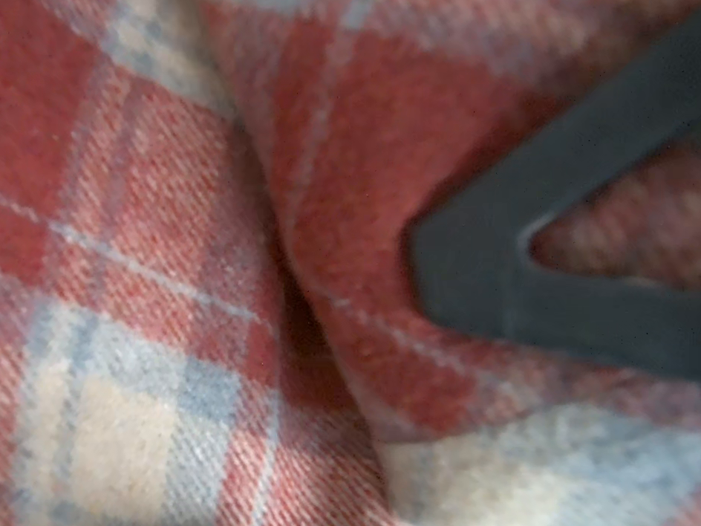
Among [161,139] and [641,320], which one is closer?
[641,320]

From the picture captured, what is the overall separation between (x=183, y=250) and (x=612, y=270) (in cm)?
6.8

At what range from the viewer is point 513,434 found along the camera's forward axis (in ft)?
0.29

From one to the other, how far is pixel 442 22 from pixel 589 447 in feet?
0.20

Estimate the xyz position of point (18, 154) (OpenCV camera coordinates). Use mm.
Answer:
(-52, -16, 70)

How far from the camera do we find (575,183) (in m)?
0.07

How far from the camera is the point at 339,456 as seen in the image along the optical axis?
0.11 m

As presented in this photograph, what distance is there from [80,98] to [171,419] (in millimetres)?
55

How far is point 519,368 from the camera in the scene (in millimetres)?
84

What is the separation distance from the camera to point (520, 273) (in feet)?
0.24

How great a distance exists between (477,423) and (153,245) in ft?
0.21

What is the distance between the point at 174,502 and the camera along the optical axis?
8.1cm

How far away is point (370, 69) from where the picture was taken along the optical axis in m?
0.08

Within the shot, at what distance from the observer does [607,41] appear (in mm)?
73

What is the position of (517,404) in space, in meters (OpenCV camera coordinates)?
(0.025, 0.021, 0.086)

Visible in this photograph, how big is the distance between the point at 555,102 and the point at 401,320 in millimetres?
35

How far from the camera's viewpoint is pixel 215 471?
0.09 metres

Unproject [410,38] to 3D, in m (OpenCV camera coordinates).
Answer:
(0.007, -0.029, 0.078)

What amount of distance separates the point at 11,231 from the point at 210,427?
4.8 centimetres

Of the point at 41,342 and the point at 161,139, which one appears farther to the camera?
the point at 161,139
